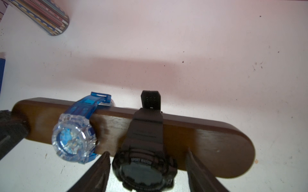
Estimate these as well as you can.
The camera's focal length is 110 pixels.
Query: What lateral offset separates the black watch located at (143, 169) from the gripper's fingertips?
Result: left by 0.4 cm
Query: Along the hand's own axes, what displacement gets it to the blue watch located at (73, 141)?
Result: left by 6.6 cm, up by 1.4 cm, forward by 0.4 cm
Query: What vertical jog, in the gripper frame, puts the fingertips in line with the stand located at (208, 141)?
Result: up by 1.5 cm
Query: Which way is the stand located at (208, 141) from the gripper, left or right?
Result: right
